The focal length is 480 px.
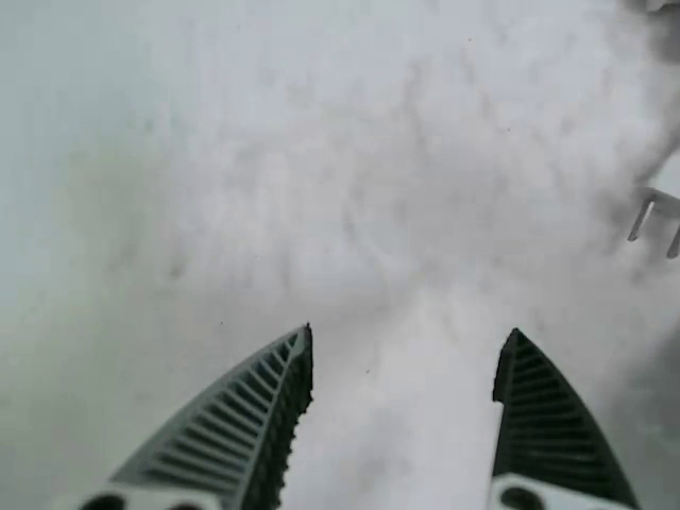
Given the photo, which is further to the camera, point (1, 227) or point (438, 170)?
point (1, 227)

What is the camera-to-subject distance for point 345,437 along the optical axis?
0.166 m

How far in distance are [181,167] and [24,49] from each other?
0.100 m

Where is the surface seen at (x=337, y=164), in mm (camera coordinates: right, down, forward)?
(-1, -34, 180)

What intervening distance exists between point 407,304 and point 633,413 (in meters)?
0.078

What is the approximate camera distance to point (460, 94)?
6.87 inches

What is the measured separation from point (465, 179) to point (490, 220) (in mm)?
17

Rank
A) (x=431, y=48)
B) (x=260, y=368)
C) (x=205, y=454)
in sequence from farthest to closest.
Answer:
(x=431, y=48), (x=260, y=368), (x=205, y=454)

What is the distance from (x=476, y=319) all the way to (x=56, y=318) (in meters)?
0.163

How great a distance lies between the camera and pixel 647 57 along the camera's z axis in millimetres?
164

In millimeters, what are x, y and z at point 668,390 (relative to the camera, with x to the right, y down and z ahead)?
(103, 42, 150)

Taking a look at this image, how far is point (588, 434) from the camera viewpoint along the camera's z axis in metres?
0.088

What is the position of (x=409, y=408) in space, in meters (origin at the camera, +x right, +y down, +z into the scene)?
(0.023, 0.052, 0.163)

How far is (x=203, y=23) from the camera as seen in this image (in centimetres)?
19.9

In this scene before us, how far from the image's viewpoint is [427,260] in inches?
6.64

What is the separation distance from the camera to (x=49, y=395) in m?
0.190

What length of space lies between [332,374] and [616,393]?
0.092 meters

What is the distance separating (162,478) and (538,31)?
18.0 centimetres

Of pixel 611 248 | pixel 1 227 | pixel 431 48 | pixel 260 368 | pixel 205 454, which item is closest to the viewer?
pixel 205 454

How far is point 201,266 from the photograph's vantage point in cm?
18.4

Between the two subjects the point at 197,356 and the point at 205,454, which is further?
the point at 197,356

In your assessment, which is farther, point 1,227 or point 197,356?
point 1,227

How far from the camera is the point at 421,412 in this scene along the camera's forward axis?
0.532ft
